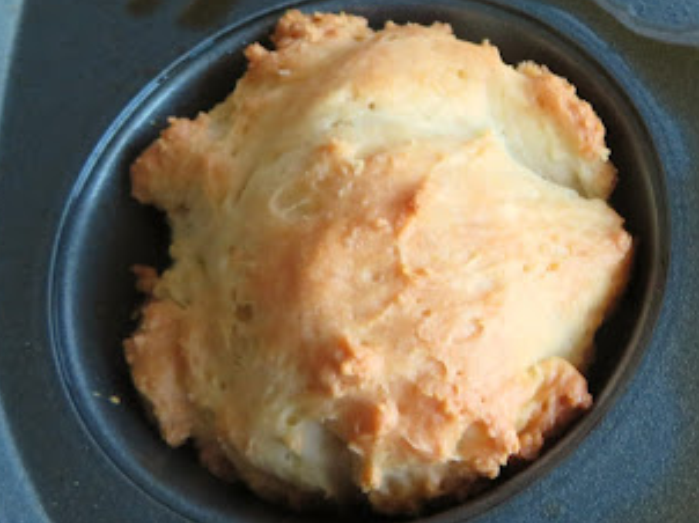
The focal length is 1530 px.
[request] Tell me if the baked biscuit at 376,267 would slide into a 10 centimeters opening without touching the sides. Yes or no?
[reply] Yes.
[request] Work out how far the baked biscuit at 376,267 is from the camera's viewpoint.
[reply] About 16.6 centimeters.
